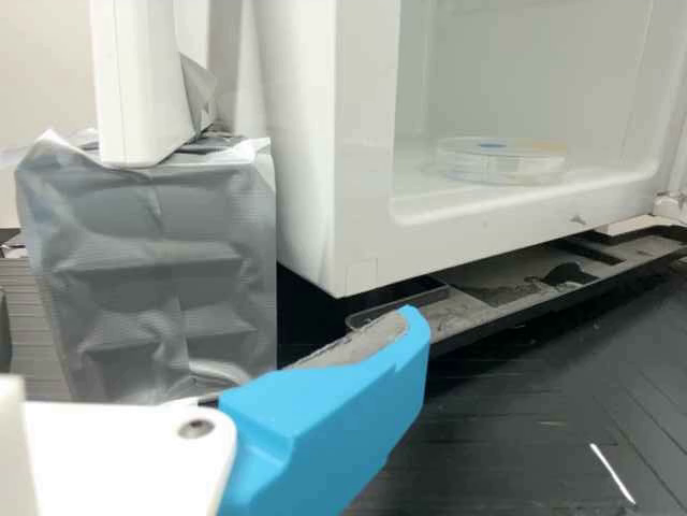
[INFO] range to the point at (373, 201): 21.9 centimeters
[INFO] the point at (660, 251) camera depth: 35.7 centimeters
[INFO] the point at (429, 460) depth value: 19.2 centimeters
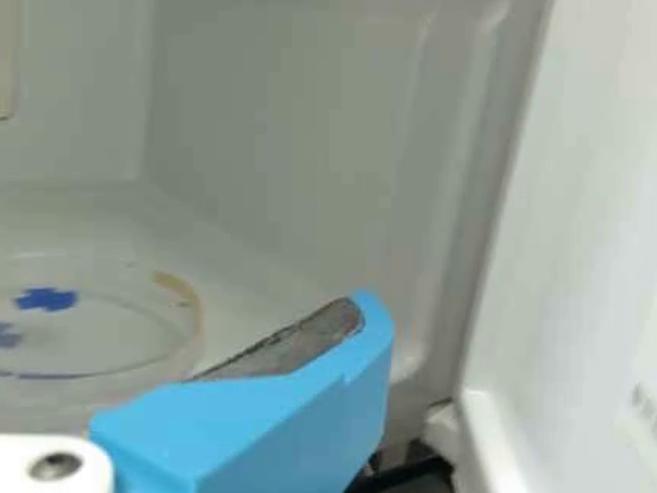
[INFO] range to the point at (548, 125): 20.9 centimeters
[INFO] the point at (271, 257) camera depth: 35.2 centimeters
[INFO] the point at (224, 271) depth value: 35.0 centimeters
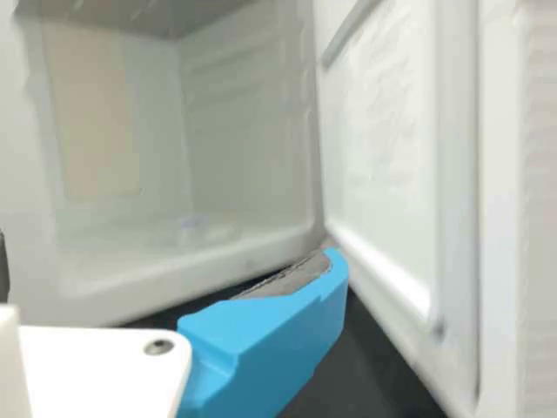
[INFO] range to the point at (282, 178): 48.8 centimeters
[INFO] the point at (234, 26) camera depth: 49.5 centimeters
[INFO] the point at (63, 55) depth value: 48.2 centimeters
